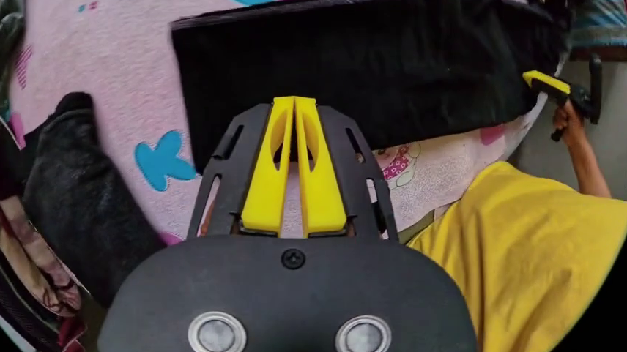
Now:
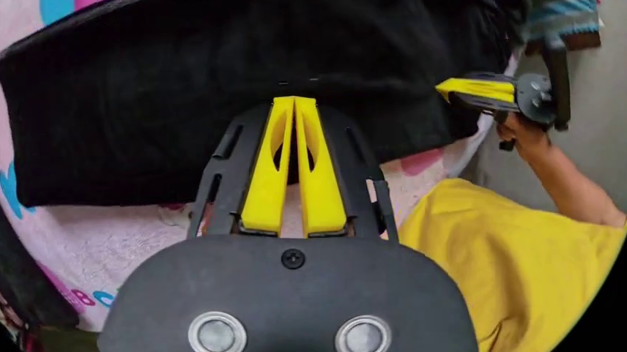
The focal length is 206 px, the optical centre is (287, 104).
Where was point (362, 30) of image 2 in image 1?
[471, 42]
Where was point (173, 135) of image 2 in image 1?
[377, 100]
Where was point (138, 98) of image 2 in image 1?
[357, 74]
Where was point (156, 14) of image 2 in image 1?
[369, 17]
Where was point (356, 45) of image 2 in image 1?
[469, 52]
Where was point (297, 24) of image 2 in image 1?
[443, 36]
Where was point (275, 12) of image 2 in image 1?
[433, 27]
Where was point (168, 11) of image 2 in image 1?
[377, 17]
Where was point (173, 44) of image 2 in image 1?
[381, 40]
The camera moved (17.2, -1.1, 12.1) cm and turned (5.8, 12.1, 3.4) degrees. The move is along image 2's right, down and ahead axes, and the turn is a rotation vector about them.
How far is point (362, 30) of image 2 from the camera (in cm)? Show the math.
Same point in image 1: (471, 42)
Lens distortion: too large to triangulate
Depth by eye ≈ 22.4 cm
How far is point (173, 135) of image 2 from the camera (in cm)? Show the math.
Same point in image 1: (377, 100)
Lens distortion: too large to triangulate
Depth by eye ≈ 17.3 cm
